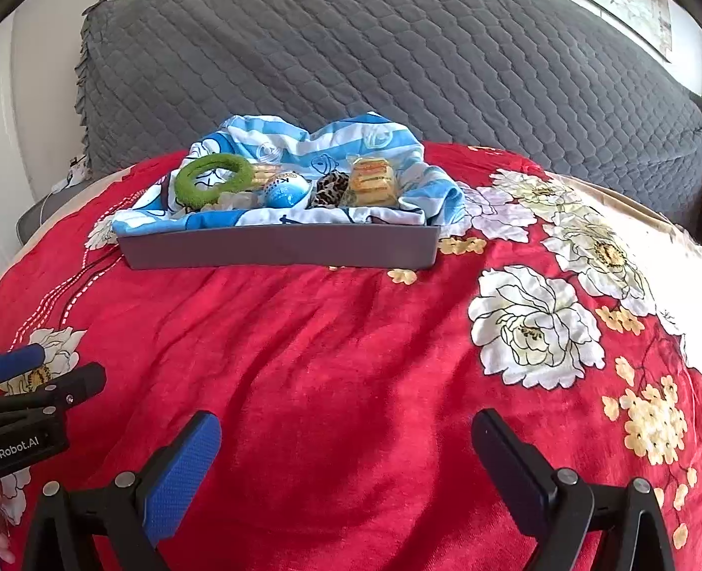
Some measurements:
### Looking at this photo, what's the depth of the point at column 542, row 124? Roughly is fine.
Close to 56 centimeters.

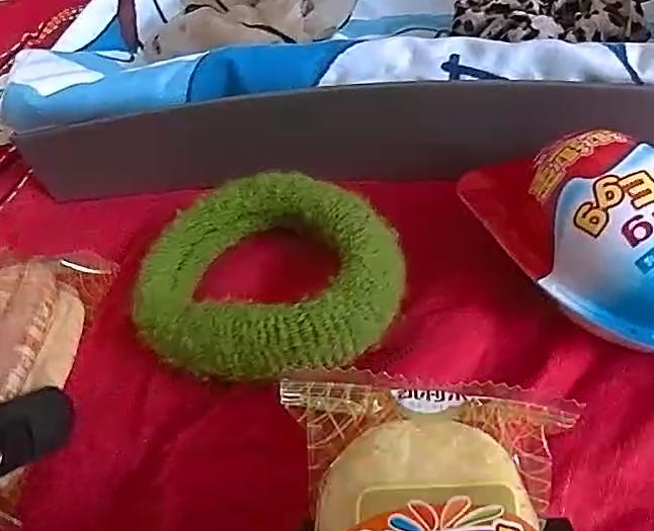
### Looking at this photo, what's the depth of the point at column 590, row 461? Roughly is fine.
Close to 12 centimeters.

